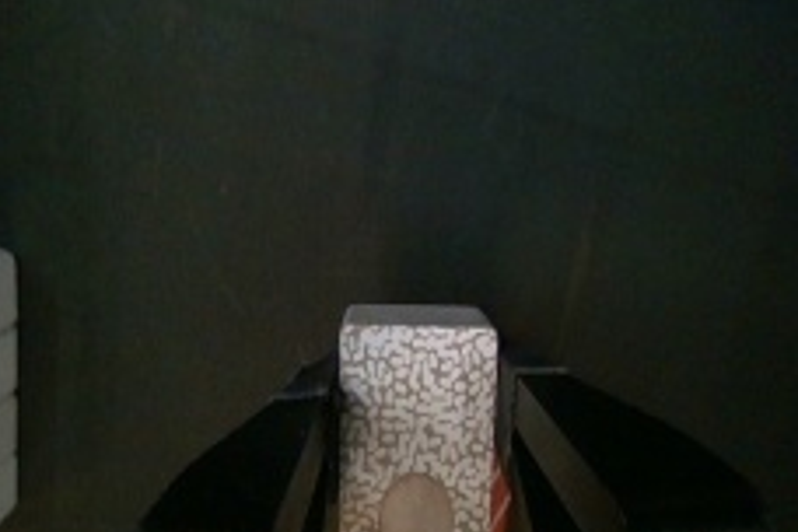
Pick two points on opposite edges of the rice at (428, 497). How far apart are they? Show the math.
True size ≈ 3.4 cm
Edges: (341, 497), (488, 497)
Apparent size = 488 - 341 = 147 px
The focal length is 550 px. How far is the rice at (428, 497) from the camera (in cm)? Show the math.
Depth = focal length · true size / apparent size = 550 · 3.4 / 147 = 12.7 cm
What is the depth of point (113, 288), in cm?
20.6
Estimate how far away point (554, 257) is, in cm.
17.2
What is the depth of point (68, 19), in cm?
18.7
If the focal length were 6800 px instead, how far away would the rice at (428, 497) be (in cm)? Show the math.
Depth = focal length · true size / apparent size = 6800 · 3.4 / 147 = 157.3 cm
